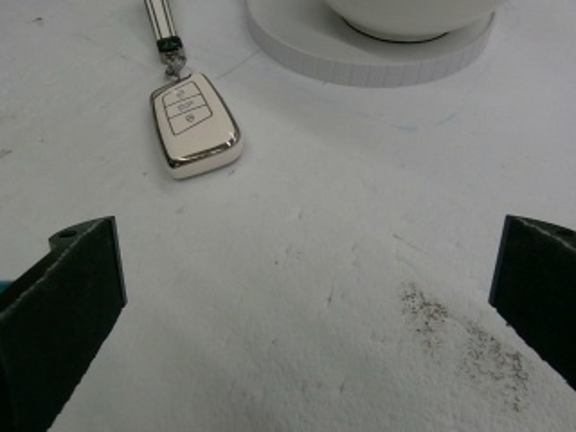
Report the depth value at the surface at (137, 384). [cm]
13.6
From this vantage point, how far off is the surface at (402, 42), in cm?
24.0
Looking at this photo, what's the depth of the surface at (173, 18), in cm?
28.2
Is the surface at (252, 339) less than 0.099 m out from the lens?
Nope
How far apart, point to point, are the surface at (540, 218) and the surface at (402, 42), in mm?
129
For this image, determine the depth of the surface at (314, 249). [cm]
17.0
